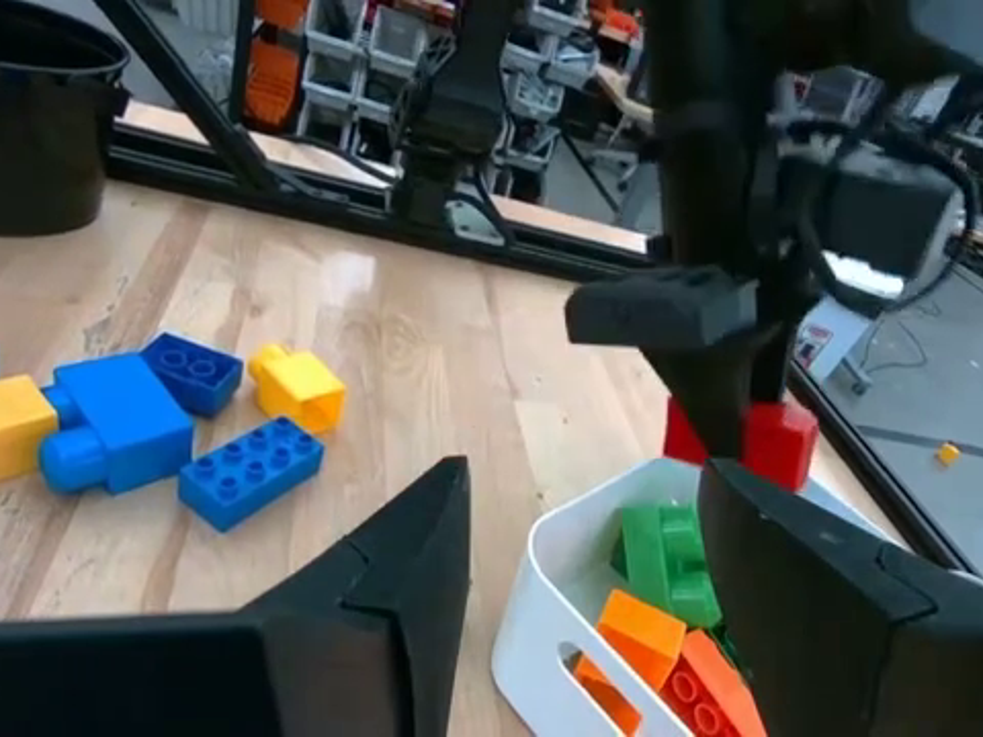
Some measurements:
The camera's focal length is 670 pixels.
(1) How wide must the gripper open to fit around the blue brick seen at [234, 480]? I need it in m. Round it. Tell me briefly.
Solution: The blue brick seen at [234, 480]: about 0.03 metres.
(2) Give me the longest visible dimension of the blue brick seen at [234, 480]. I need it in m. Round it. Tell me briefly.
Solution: Roughly 0.06 metres.
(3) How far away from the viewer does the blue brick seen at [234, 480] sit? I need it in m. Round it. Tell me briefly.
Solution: Roughly 0.31 metres.
